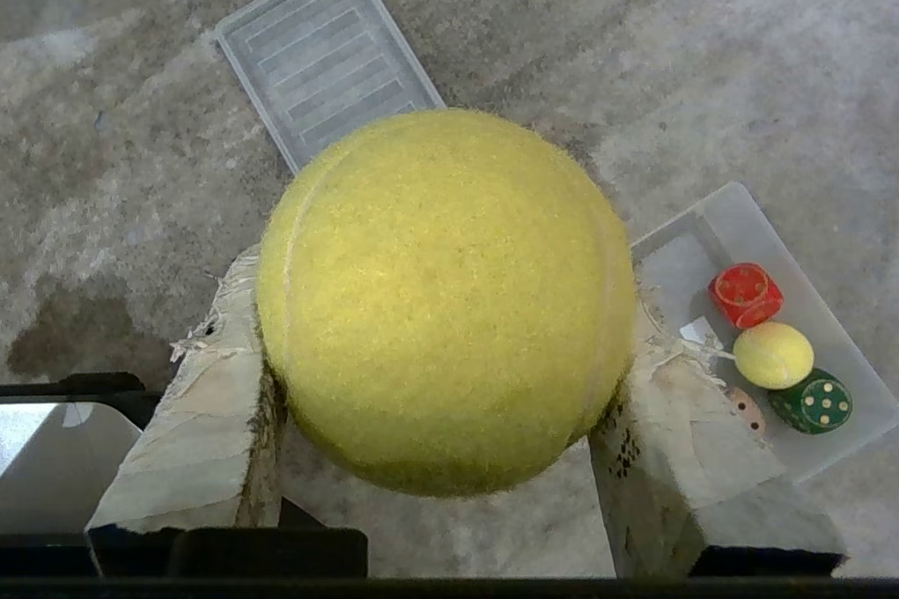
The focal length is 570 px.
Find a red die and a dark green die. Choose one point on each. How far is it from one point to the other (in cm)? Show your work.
Red die: pixel (745, 293), depth ≈ 54.8 cm
Dark green die: pixel (813, 402), depth ≈ 53.9 cm
Gap across the image ≈ 12.0 cm
Depth gap = 54.8 - 53.9 = 0.9 cm
Distance = √(gap across the image² + depth gap²) = √(12.0² + 0.9²) = 12.0 cm
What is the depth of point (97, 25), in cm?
67.5
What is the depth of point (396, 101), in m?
0.64
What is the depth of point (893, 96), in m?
0.60
